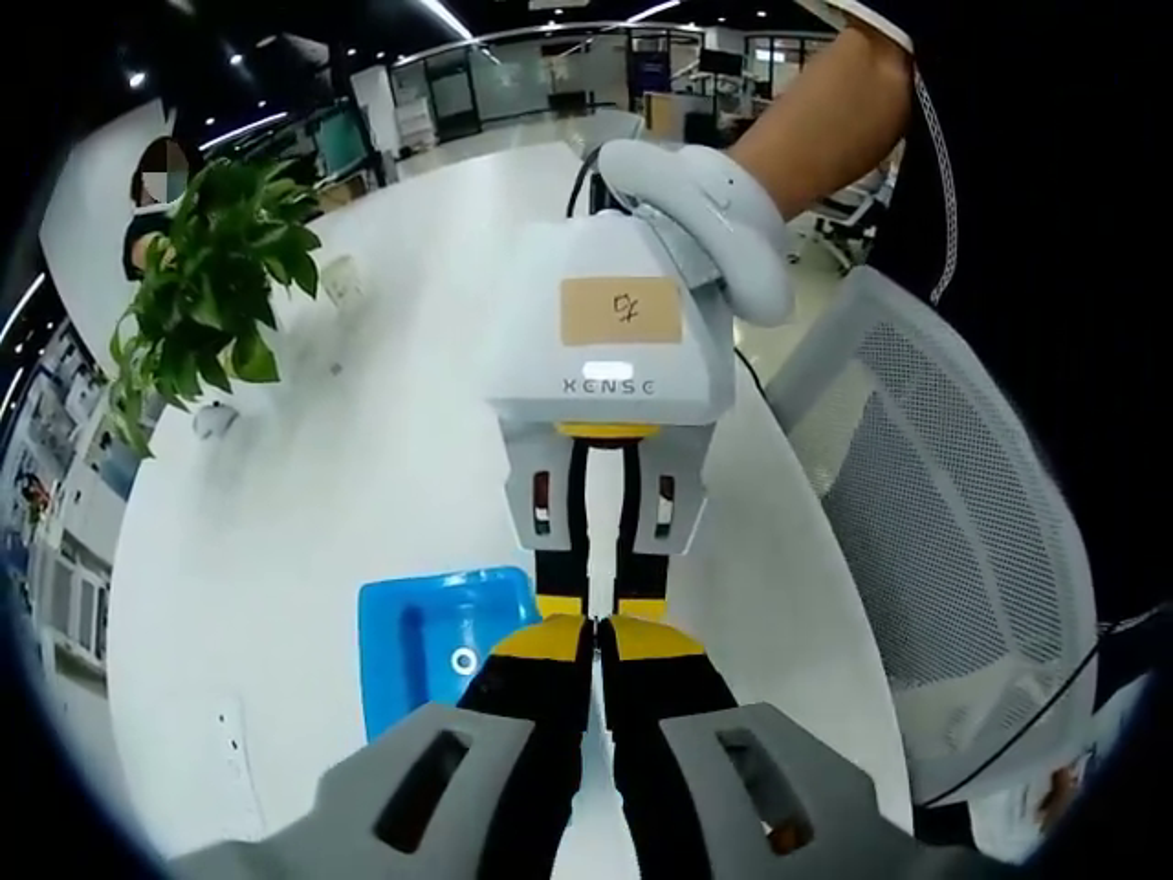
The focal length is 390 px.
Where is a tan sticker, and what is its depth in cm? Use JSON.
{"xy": [605, 310], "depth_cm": 7.8}
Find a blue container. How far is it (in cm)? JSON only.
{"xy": [429, 631], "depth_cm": 24.2}
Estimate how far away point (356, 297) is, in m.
0.522
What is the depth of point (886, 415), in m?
0.262
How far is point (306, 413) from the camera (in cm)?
39.3
